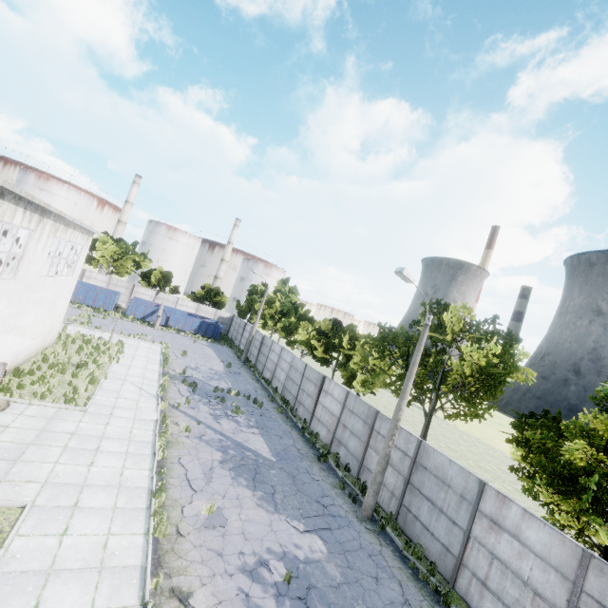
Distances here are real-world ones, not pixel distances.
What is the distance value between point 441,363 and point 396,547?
11.6 m

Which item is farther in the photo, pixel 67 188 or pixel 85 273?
pixel 67 188

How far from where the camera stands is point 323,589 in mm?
8664

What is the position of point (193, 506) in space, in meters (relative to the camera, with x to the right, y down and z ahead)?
(-3.67, 6.72, 10.08)

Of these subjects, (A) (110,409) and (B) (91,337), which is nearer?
(A) (110,409)

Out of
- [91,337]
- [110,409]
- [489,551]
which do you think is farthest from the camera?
[91,337]

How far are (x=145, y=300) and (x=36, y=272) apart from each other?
29.8 m

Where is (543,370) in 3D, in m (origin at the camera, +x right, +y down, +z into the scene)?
(57.40, 16.03, 72.75)

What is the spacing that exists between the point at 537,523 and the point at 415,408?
35.3 meters

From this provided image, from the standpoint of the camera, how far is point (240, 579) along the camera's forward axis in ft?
26.6

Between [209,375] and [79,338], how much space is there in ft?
32.7

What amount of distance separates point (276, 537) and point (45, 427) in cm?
964

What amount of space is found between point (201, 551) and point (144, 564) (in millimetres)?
1508

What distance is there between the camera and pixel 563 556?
27.3 feet

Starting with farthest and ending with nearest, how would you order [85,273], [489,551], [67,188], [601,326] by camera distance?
[601,326] → [67,188] → [85,273] → [489,551]

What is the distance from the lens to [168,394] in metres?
18.5

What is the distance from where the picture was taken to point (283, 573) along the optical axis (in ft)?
28.6

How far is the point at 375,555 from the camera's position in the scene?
10.8m

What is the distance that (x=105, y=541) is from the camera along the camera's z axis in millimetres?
7898

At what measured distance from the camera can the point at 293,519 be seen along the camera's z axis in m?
11.1

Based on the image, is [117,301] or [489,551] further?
[117,301]

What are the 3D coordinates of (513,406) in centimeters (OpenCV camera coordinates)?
(5026, 2450, 7294)

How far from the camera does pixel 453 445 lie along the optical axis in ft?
96.2
